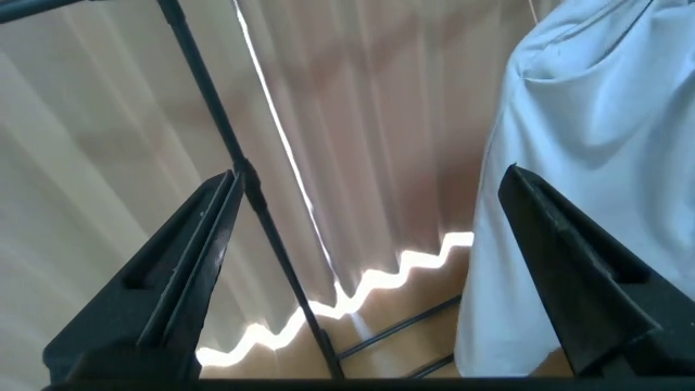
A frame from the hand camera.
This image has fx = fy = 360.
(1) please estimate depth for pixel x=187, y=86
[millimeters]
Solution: 698 mm
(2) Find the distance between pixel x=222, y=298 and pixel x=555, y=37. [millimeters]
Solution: 1031 mm
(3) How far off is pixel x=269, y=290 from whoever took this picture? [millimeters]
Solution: 1088 mm
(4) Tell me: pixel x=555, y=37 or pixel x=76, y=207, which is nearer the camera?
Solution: Pixel x=555, y=37
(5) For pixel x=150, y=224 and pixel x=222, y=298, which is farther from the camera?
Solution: Pixel x=222, y=298
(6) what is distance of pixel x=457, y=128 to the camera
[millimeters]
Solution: 986 mm
